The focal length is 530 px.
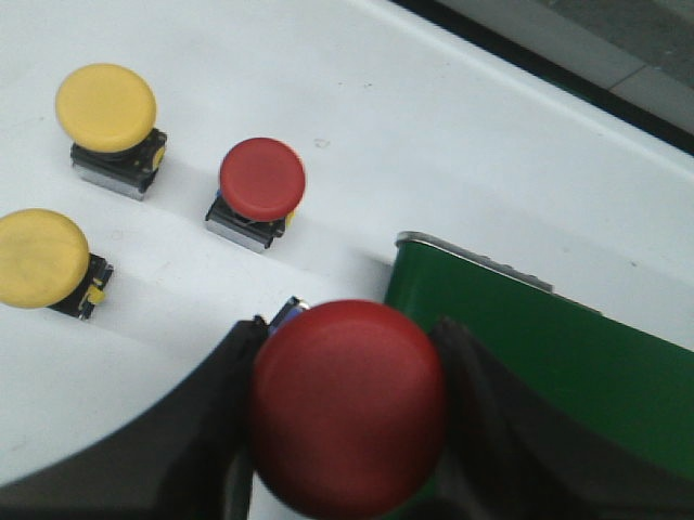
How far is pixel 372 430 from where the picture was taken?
0.319 ft

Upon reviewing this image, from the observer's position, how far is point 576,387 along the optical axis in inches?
10.28

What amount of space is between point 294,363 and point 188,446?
3.2 cm

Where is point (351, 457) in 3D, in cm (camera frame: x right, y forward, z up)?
(0.1, 9.5, -4.0)

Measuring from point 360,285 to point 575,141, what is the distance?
19.8 cm

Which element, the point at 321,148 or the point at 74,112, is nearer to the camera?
the point at 74,112

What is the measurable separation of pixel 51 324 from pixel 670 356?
0.32m

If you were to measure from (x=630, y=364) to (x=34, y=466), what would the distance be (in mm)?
293

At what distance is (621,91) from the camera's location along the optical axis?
39.0 centimetres

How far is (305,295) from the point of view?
304 mm

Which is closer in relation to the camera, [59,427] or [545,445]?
[545,445]

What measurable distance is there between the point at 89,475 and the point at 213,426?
0.81 inches

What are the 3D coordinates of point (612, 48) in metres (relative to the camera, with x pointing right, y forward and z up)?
(0.171, 0.347, 0.122)

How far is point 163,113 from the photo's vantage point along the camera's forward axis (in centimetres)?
30.4

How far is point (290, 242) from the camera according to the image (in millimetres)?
309

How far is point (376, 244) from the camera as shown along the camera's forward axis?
0.33 m

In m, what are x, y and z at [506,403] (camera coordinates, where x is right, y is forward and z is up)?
(0.026, 0.087, -0.027)

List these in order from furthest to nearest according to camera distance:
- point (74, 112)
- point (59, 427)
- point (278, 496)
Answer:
point (59, 427)
point (74, 112)
point (278, 496)

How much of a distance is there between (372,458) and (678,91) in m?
0.38

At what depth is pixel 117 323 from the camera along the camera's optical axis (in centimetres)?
27.2

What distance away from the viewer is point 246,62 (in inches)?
12.83

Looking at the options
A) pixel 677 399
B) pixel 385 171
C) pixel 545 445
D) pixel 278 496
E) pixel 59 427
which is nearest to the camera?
pixel 545 445

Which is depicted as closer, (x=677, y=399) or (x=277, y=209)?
(x=277, y=209)
